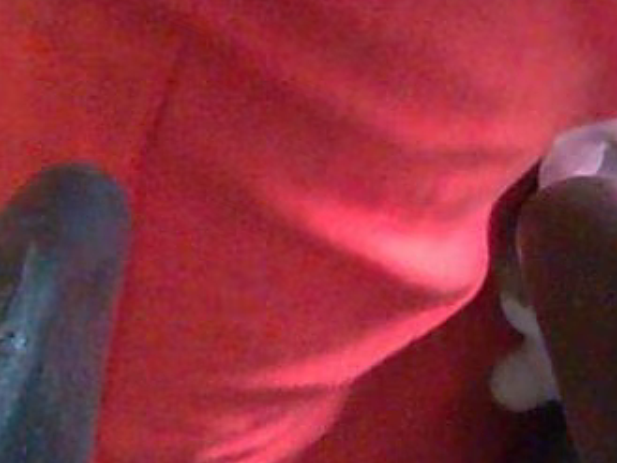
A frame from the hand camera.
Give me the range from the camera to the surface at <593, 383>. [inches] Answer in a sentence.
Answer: The distance from the camera to the surface at <593, 383> is 3.4 inches.
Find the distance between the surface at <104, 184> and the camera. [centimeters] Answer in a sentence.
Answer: Along the camera's viewing axis, the surface at <104, 184> is 9.5 centimeters out.
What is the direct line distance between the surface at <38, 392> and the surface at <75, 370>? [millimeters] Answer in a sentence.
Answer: The distance separating the surface at <38, 392> and the surface at <75, 370> is roughly 10 millimeters.
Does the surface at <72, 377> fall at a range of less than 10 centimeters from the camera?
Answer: Yes
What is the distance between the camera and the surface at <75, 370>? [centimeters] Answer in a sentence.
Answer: The depth of the surface at <75, 370> is 7.5 centimeters.
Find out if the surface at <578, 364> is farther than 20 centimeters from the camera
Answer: No
